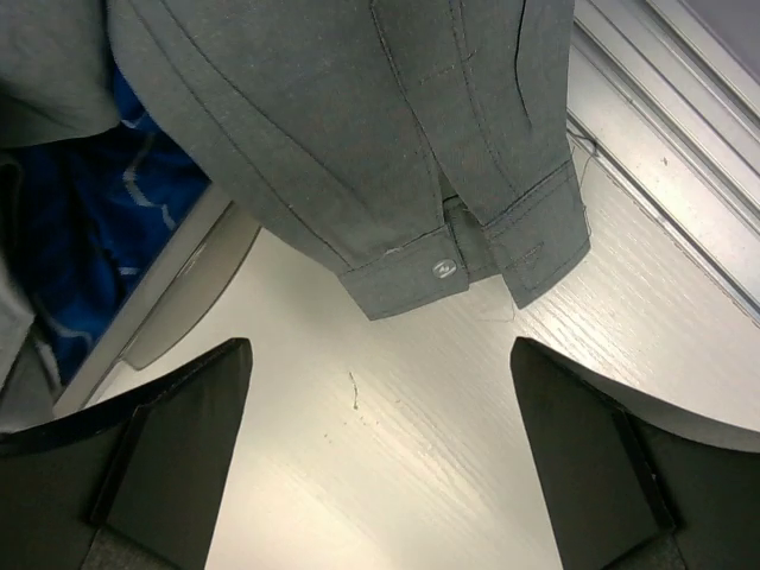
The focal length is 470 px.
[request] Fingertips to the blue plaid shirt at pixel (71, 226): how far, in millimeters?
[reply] Distance is 127 mm.
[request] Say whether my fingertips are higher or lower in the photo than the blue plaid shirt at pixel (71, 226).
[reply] The fingertips are lower in the photo.
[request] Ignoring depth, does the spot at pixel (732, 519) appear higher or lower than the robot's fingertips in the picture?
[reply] The spot at pixel (732, 519) is lower in the picture.
